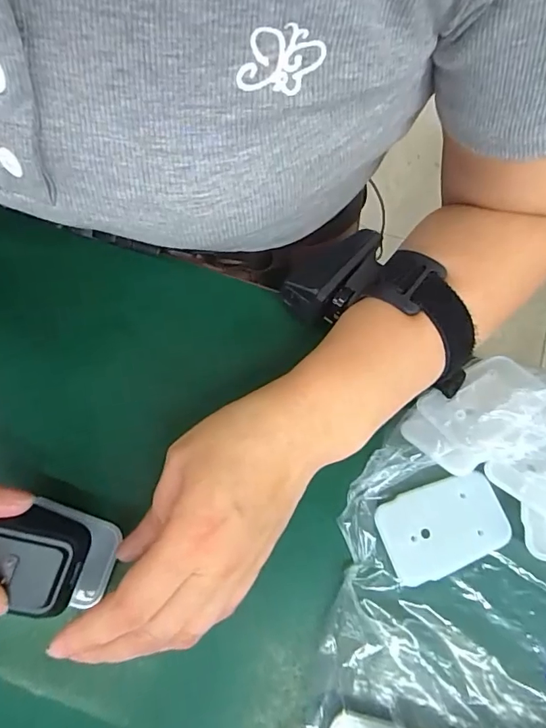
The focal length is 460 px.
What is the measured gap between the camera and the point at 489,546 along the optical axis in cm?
24.5

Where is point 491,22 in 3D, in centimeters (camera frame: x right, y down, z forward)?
(7.4, -11.6, 15.6)

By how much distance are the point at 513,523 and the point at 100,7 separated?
286 millimetres

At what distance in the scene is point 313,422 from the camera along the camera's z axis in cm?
20.9

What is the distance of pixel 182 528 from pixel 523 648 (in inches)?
7.42

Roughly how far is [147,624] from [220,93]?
0.664 ft

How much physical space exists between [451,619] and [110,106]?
28.1 centimetres

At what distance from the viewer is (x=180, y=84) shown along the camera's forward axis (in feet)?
0.50

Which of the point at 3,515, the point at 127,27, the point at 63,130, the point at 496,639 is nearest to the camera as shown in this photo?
the point at 127,27

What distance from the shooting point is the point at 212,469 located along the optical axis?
0.20 meters

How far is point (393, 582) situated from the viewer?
24.0cm

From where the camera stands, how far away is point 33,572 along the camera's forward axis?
19.4 centimetres

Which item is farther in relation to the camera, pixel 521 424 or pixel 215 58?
pixel 521 424

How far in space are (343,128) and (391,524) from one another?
0.20 meters

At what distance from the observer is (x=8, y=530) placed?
19.4 centimetres

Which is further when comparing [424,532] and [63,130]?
[424,532]

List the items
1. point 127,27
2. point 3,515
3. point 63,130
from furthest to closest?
point 3,515 → point 63,130 → point 127,27

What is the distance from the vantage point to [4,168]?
7.12 inches

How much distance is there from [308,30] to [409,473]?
20.6 centimetres

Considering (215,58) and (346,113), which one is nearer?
(215,58)

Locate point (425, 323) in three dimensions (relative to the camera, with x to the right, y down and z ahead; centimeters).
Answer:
(7.6, -2.0, 22.6)

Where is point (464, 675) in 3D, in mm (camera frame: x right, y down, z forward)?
(93, 150, 221)

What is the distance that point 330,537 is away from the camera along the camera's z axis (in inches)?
10.02
